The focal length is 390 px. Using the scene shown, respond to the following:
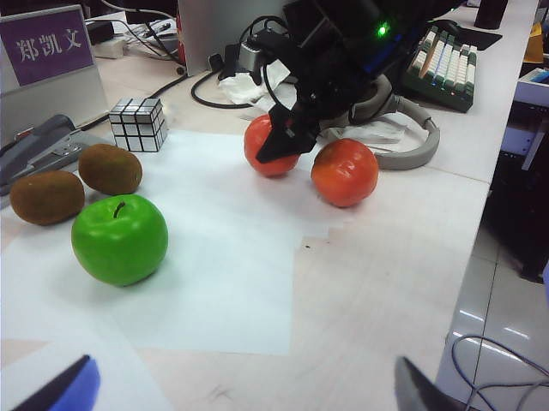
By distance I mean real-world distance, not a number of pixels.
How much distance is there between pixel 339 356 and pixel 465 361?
1002 mm

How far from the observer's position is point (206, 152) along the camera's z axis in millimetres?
565

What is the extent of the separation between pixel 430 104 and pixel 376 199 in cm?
33.2

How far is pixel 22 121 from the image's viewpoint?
549 mm

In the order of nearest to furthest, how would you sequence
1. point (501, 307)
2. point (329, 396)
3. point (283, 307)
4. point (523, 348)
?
point (329, 396), point (283, 307), point (523, 348), point (501, 307)

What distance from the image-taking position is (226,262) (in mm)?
391

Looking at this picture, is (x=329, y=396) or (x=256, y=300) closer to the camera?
(x=329, y=396)

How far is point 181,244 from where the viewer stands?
411 millimetres

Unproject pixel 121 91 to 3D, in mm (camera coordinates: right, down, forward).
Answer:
(-307, -221, 748)

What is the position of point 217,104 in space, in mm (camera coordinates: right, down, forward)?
(-115, -181, 695)

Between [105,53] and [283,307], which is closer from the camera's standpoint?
[283,307]

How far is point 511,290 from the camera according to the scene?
1338 millimetres

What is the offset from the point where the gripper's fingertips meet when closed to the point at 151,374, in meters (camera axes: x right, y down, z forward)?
(-0.090, 0.090, 0.203)

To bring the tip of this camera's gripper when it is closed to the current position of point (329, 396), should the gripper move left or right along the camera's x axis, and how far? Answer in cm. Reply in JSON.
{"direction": "right", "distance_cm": 4.4}

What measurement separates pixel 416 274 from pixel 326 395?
0.155m

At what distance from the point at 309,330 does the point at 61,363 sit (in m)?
0.197

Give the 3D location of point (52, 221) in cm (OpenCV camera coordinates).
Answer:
(-24.8, 1.6, 42.5)

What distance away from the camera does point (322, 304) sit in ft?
1.152

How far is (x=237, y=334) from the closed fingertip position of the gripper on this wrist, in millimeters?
243

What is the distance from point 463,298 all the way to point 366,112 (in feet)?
3.109

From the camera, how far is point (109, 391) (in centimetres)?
28.7

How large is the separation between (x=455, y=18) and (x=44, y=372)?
4.571ft

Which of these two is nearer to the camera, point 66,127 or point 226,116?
point 66,127

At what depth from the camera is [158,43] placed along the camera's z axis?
89.0cm

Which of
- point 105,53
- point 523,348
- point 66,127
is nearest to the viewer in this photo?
point 66,127

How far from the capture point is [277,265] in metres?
0.390

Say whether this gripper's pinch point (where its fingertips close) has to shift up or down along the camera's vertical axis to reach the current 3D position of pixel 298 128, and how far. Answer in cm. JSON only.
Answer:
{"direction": "up", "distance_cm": 11.7}
